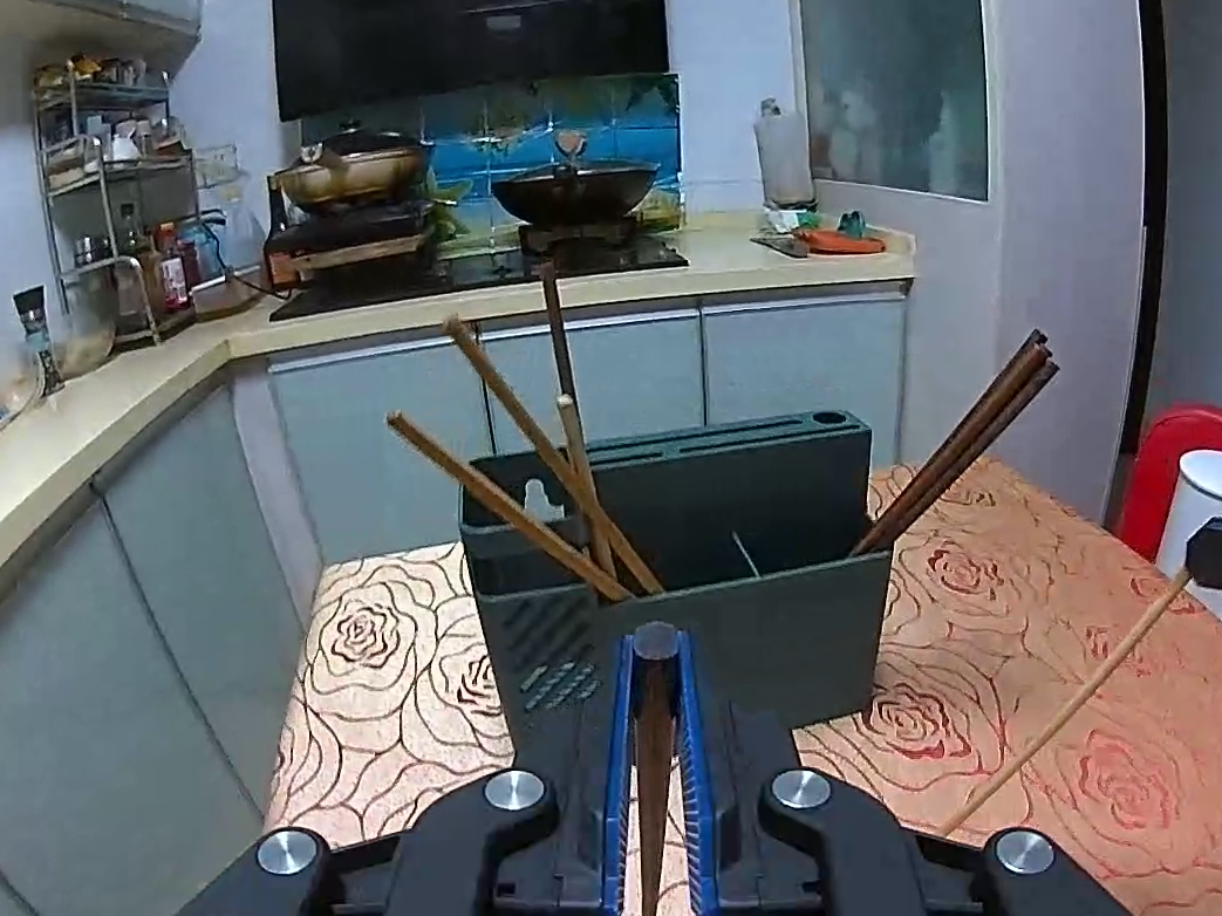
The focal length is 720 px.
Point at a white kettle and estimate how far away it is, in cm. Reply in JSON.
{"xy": [1221, 483], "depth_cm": 64.0}
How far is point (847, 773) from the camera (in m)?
0.356
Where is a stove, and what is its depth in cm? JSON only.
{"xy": [577, 245], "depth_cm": 137.2}
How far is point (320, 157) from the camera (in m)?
1.081
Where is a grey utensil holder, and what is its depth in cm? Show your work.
Position in the image: (746, 519)
Opposite edges: (480, 614), (891, 558)
Apparent size = sqrt((891 - 480)^2 + (614 - 558)^2) = 415 px
True size: about 20.3 cm
Depth = focal length * true size / apparent size = 720 * 20.3 / 415 = 35.2 cm
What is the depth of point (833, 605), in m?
0.355
